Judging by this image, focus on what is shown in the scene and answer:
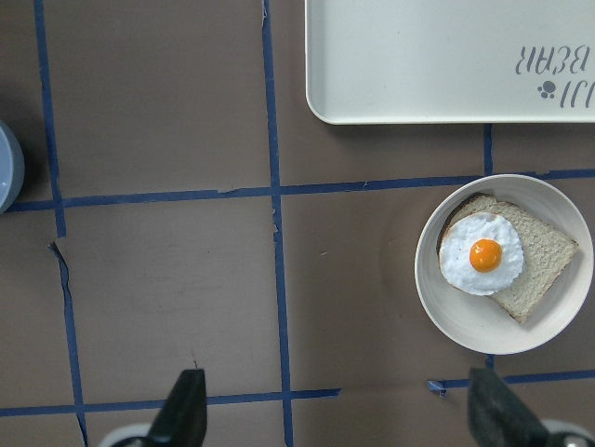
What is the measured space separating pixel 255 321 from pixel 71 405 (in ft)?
0.775

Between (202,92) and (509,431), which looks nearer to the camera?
(509,431)

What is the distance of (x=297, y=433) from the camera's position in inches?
20.05

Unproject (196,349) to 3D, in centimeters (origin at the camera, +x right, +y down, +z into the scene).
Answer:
(-11.9, 14.3, 49.7)

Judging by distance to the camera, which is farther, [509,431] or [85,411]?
[85,411]

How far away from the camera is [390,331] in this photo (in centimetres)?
50.0

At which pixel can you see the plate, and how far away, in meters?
(465, 326), 0.491 meters

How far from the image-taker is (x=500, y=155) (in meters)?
0.485

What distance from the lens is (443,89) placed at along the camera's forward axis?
0.475m

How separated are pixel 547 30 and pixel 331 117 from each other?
256mm

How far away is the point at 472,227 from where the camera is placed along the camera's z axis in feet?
1.526

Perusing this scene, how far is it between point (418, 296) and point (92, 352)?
38.1 centimetres

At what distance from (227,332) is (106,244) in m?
0.169

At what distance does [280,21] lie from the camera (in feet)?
1.529

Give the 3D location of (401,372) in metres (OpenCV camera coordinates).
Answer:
(0.118, 0.172, 0.505)

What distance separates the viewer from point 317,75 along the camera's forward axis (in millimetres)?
470

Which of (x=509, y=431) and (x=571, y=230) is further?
(x=571, y=230)

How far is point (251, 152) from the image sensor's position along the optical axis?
0.478 metres
